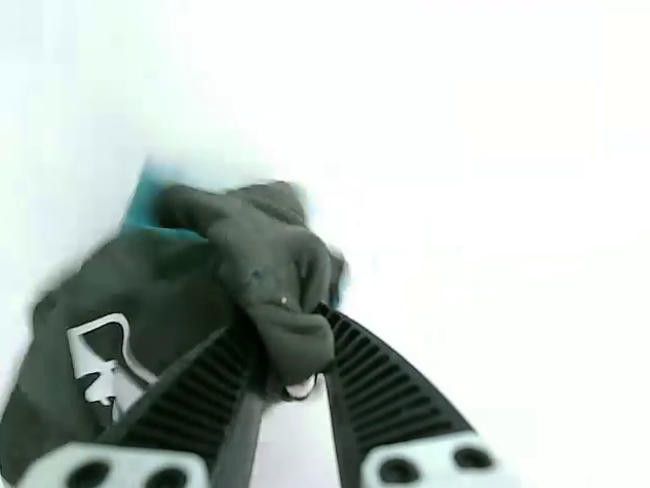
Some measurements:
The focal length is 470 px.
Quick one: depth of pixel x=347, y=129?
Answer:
29.2 centimeters.
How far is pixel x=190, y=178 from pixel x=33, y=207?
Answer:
12.4 centimeters.
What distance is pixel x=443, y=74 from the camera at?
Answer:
28.1 centimeters.
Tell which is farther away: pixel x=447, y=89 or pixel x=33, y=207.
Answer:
Pixel x=33, y=207.
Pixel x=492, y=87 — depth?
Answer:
27.6 centimeters.
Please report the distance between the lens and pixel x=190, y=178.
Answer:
31.3 centimeters.
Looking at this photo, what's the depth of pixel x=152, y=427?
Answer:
8.4 centimeters.
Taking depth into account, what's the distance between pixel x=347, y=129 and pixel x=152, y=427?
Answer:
23.8 centimeters.
